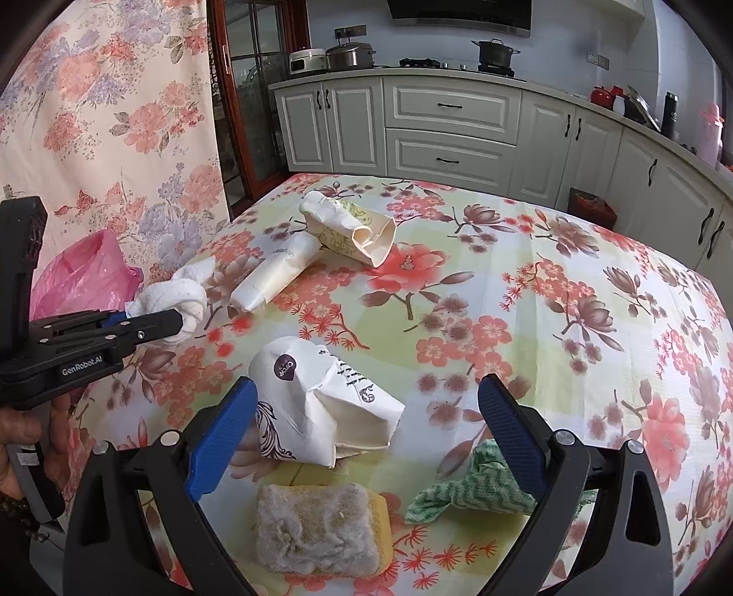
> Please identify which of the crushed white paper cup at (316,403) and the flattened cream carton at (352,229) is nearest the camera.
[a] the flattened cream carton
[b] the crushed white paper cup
b
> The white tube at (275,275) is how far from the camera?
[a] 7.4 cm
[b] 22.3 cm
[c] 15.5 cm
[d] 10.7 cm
b
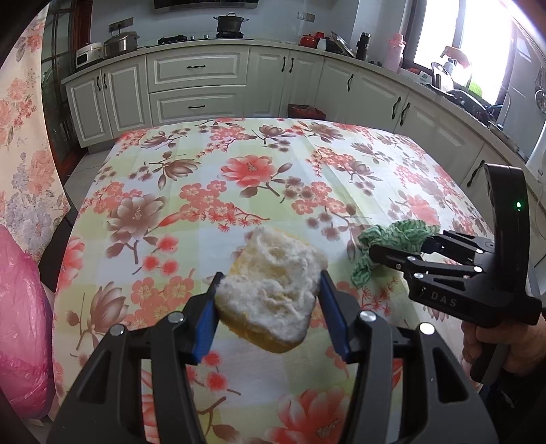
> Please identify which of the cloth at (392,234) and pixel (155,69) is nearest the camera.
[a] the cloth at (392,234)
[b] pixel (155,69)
a
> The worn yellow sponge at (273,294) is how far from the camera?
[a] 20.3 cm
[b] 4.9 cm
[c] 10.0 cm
c
